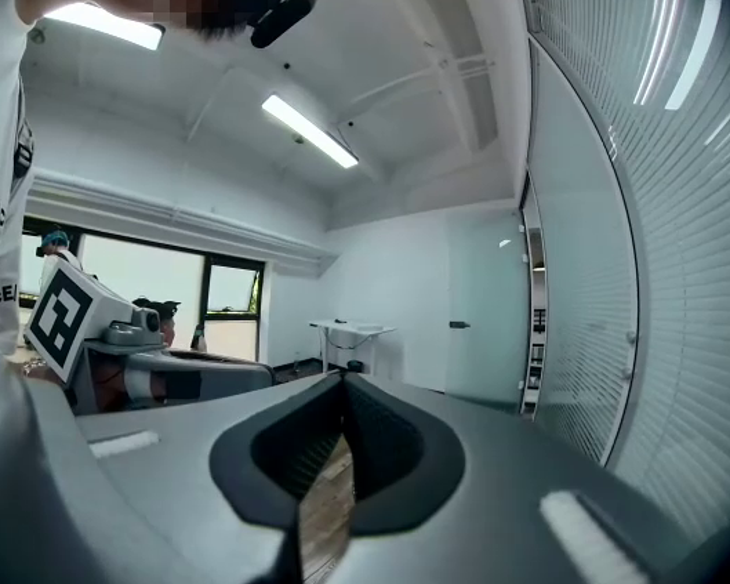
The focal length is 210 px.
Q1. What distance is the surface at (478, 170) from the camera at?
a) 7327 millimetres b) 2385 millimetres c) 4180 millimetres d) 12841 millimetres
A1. b)

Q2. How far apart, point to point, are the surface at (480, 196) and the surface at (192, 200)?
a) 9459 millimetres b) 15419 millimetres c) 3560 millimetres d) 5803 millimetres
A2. c)

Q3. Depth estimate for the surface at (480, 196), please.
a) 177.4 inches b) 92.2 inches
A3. b)

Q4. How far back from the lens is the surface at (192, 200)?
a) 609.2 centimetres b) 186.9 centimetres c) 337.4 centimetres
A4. b)

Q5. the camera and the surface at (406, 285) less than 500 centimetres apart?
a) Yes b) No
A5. a)

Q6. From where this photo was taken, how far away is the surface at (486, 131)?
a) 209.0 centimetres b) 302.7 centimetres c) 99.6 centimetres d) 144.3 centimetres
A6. a)

